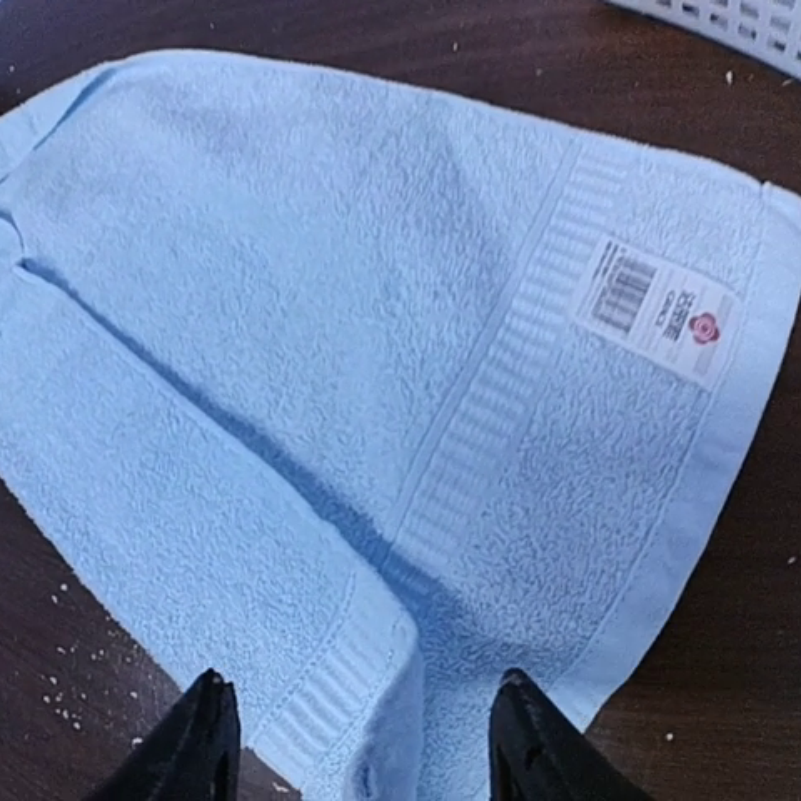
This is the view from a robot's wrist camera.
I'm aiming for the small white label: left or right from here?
right

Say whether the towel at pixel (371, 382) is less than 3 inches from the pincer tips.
nope

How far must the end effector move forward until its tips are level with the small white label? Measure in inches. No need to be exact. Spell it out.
three inches

